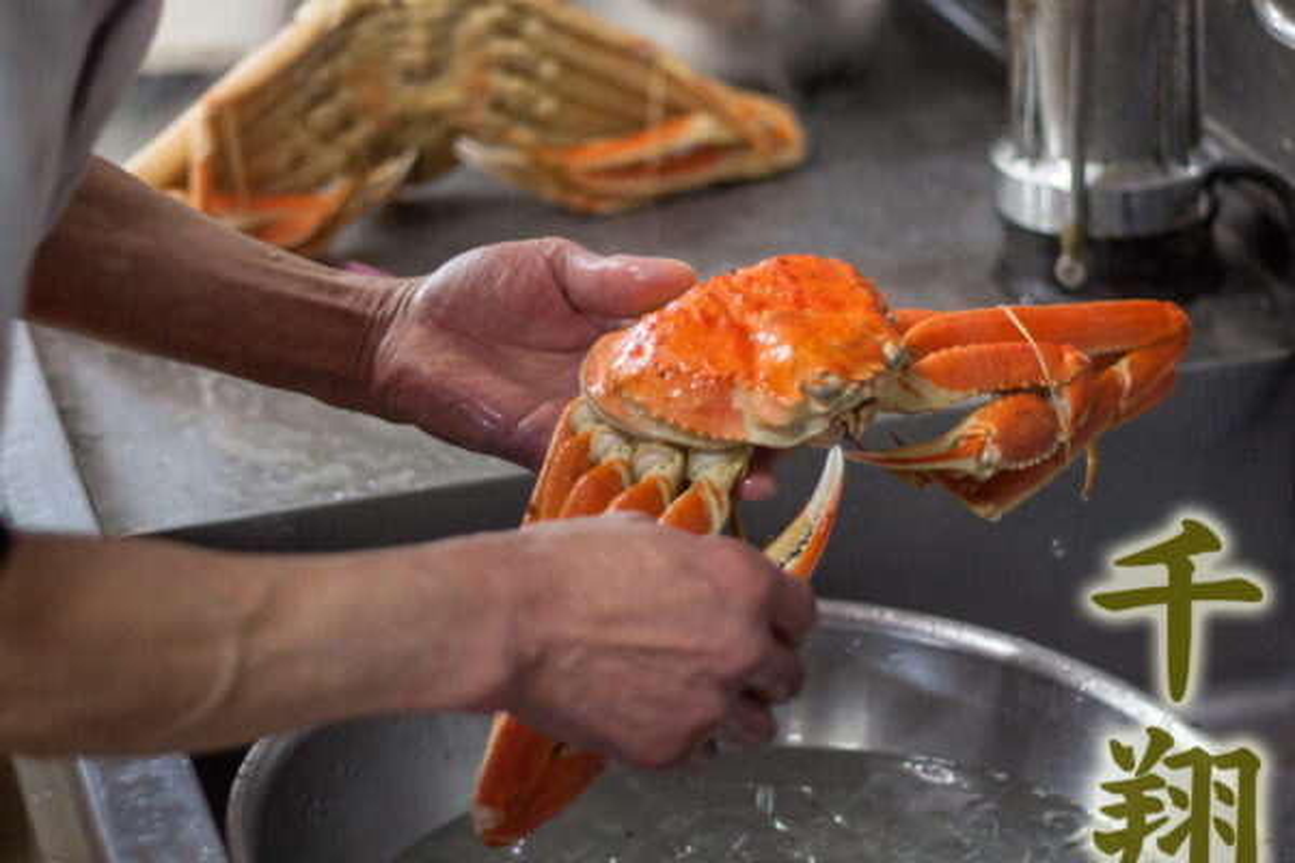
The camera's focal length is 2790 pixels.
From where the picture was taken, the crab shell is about 1.01 meters away.
